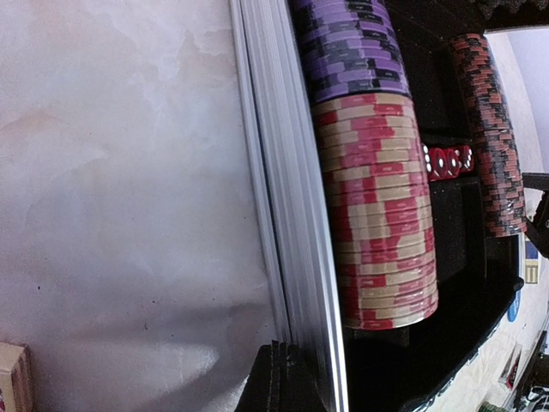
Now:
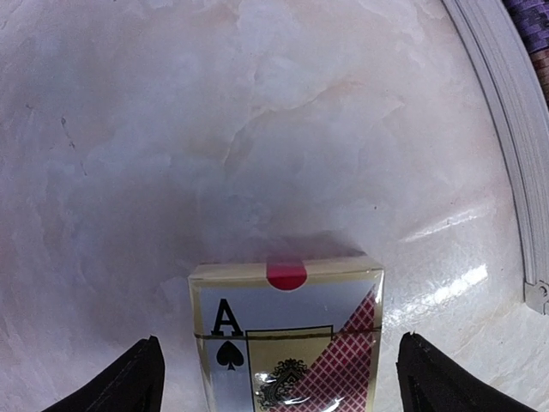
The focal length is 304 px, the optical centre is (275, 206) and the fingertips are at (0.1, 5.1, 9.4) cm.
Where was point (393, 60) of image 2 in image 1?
[116, 97]
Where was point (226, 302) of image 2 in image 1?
out of view
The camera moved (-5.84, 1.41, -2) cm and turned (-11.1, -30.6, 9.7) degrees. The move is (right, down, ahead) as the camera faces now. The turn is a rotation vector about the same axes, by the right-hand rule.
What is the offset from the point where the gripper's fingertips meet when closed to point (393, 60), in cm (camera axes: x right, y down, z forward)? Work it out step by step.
Same point in image 1: (116, 97)
Lens distortion: too large to triangulate
Estimated depth ≈ 11.0 cm
Right of the camera ≈ 4.9 cm
Down from the camera ≈ -6.1 cm
From the fingertips = (right, down, depth) - fingertips = (4.9, -6.1, 11.0) - (0.1, 5.1, 9.4) = (4.8, -11.2, 1.6) cm
Is that point where the fingertips would close? no
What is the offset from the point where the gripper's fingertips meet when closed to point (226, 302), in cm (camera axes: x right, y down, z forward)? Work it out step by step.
Same point in image 1: out of view, so can't triangulate
Estimated depth ≈ 9.3 cm
Right of the camera ≈ -1.5 cm
Down from the camera ≈ 3.1 cm
From the fingertips = (right, down, depth) - fingertips = (-1.5, 3.1, 9.3) - (0.1, 5.1, 9.4) = (-1.6, -2.0, -0.1) cm
Is that point where the fingertips would close? no
